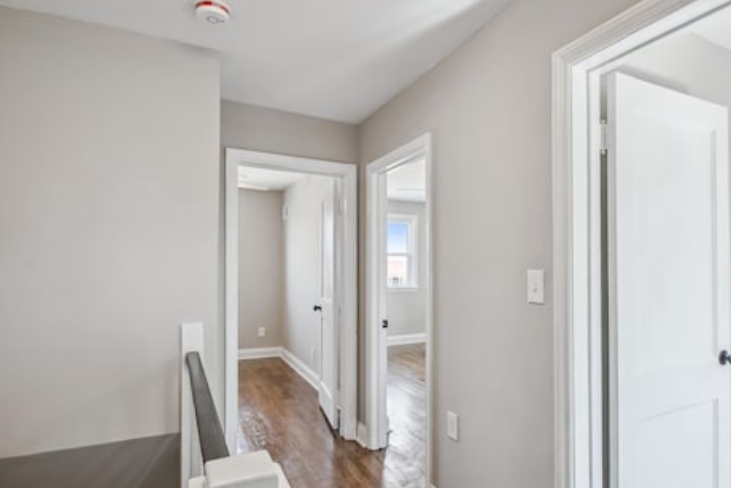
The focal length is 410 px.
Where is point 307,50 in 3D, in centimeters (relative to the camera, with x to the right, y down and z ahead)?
(-28, -98, 225)

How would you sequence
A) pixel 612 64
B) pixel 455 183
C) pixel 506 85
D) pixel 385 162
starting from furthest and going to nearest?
pixel 385 162 → pixel 455 183 → pixel 506 85 → pixel 612 64

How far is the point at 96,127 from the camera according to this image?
2072 millimetres

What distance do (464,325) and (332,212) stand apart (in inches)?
73.7

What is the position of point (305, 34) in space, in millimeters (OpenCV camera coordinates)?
(-263, -991, 2098)

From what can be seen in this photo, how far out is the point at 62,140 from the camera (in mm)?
2023

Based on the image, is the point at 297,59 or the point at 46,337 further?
the point at 297,59

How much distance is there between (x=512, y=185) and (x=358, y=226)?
169 centimetres

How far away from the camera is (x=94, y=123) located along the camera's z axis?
81.5 inches

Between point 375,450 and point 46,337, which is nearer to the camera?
point 46,337

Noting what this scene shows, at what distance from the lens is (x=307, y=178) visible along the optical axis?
207 inches

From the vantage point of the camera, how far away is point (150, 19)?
6.72 feet

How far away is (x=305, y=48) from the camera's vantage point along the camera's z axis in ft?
7.33

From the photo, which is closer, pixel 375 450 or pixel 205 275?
pixel 205 275

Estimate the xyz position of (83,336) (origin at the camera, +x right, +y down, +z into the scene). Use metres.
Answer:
(-1.23, 0.42, 1.97)

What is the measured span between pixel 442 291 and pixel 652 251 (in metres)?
1.01

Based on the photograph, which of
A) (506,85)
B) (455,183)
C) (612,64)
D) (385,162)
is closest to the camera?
(612,64)

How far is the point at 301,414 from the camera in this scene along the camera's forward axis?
12.6ft

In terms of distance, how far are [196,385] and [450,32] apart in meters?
1.84

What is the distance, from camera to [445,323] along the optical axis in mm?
2149

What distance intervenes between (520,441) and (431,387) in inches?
27.2

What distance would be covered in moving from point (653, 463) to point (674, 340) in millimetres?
493

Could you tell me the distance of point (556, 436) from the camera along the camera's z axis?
137 cm
